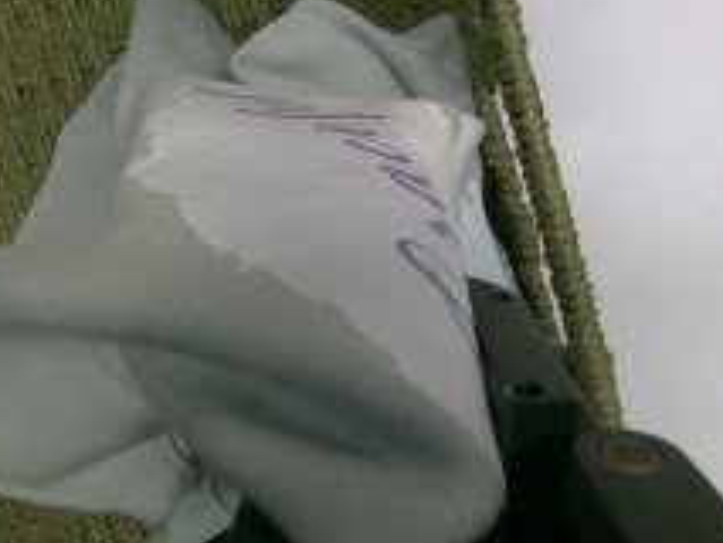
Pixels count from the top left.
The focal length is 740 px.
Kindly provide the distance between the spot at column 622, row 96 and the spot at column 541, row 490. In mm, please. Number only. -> 244
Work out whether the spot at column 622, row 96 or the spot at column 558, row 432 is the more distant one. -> spot at column 622, row 96
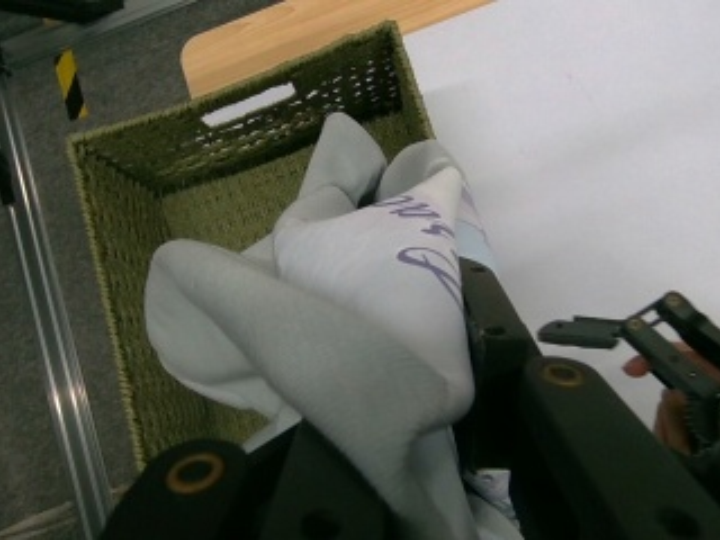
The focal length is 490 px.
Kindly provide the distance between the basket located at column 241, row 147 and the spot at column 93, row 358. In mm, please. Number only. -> 965
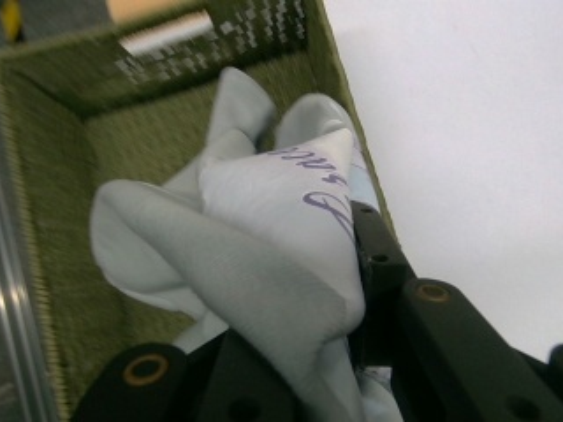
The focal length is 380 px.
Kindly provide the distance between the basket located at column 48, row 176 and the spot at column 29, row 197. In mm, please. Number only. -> 38
